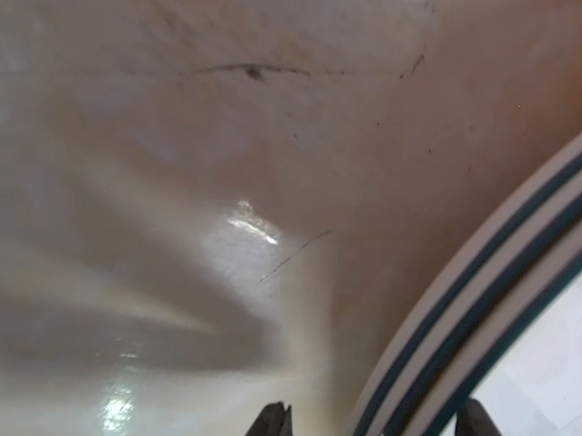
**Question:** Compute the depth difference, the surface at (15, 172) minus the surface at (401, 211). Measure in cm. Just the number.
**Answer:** -2.5

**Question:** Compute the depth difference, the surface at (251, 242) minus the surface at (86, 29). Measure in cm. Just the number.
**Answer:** 2.7

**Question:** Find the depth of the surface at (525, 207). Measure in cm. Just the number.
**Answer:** 6.7

